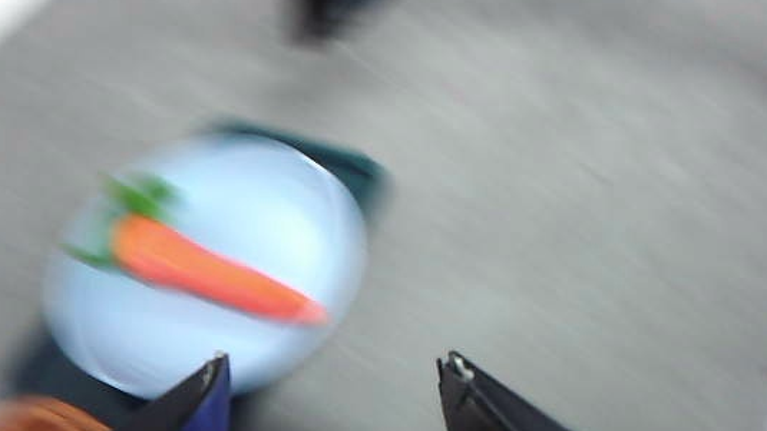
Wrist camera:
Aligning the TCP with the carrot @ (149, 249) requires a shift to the left.
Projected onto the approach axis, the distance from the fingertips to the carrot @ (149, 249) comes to 29 cm.
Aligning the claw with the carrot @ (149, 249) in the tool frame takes 12 cm to the left and 8 cm down.
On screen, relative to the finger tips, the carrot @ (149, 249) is higher.
